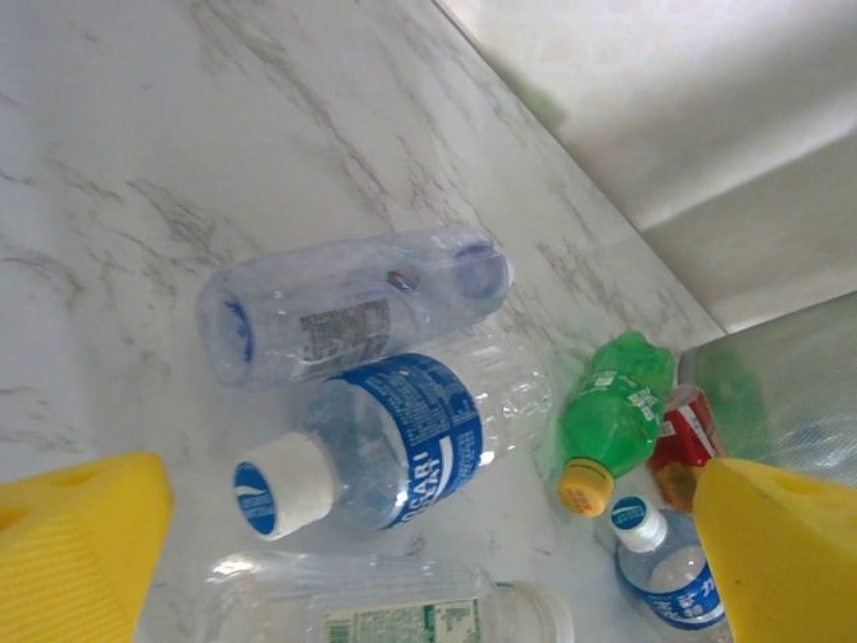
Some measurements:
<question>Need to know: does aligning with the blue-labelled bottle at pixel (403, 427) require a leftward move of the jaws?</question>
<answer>Yes.</answer>
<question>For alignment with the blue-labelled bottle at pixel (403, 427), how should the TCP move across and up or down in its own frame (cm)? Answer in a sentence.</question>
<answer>In gripper coordinates, pointing the fingers straight at the blue-labelled bottle at pixel (403, 427) calls for a shift of 1.0 centimetres to the left and 5.2 centimetres down.</answer>
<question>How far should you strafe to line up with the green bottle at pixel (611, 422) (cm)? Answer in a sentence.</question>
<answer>The off-center distance of the green bottle at pixel (611, 422) from the gripper centerline is 11.3 centimetres to the right.</answer>
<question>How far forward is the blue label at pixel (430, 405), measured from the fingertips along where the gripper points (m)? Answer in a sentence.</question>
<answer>The forward offset of the blue label at pixel (430, 405) from the gripper's fingertips along the approach axis is 0.088 metres.</answer>
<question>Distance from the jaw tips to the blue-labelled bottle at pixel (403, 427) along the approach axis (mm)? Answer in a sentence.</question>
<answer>In the gripper's forward direction, the gap from the tips to the blue-labelled bottle at pixel (403, 427) measures 74 millimetres.</answer>
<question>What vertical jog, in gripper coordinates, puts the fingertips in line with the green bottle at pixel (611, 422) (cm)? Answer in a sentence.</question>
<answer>For the arm to point straight at the green bottle at pixel (611, 422), its up/down shift in gripper coordinates is 14.9 centimetres down.</answer>
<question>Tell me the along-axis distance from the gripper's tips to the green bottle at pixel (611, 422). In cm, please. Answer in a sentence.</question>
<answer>The green bottle at pixel (611, 422) lies ahead of the gripper tips, along the gripper axis, by 19.2 centimetres.</answer>
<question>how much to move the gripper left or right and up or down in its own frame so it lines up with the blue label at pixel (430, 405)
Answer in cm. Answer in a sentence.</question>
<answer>Aligning the claw with the blue label at pixel (430, 405) in the end effector's frame takes 0.1 centimetres to the left and 5.3 centimetres down.</answer>
